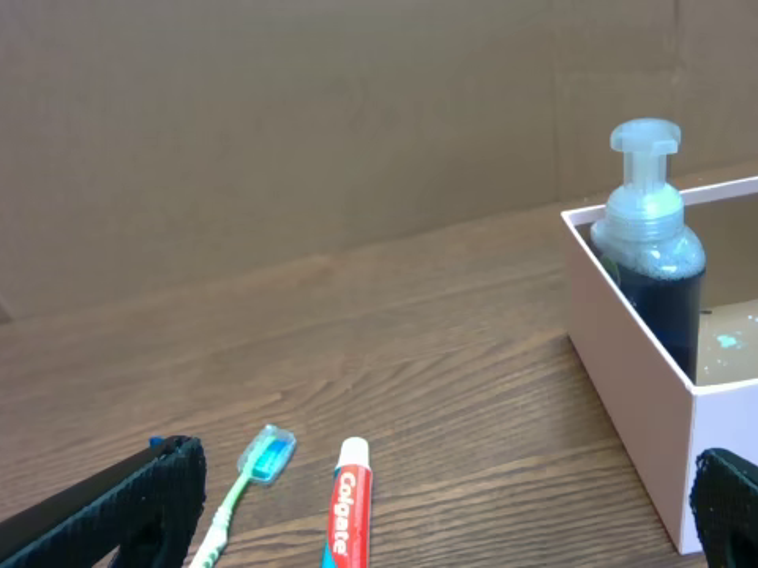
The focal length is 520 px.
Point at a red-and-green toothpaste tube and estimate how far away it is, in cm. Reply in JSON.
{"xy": [348, 537], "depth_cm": 25.9}
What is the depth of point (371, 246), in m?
0.606
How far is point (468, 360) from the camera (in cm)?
39.2
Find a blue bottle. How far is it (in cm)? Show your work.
Position in the image: (646, 245)
Endpoints: (602, 262), (698, 242)
Span in pixels = sqrt((698 - 602)^2 + (262 - 242)^2) = 98 px
Real span ≈ 5.3 cm
Depth = focal length * real span / span in pixels = 520 * 5.3 / 98 = 28.1 cm
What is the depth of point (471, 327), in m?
0.430
